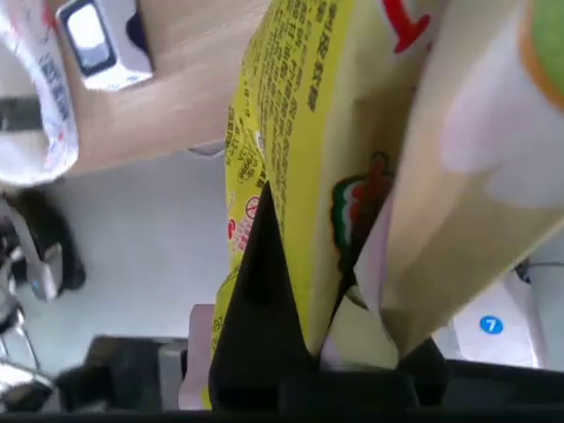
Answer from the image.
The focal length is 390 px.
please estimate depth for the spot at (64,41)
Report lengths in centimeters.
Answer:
61.4 centimeters
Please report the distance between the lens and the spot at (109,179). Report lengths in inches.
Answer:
70.3 inches
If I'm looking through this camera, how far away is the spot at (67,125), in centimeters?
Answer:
62.8 centimeters
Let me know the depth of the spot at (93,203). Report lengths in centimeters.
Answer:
190.4 centimeters
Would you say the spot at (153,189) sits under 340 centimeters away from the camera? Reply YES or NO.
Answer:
YES
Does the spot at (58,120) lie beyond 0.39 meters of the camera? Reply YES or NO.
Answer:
YES
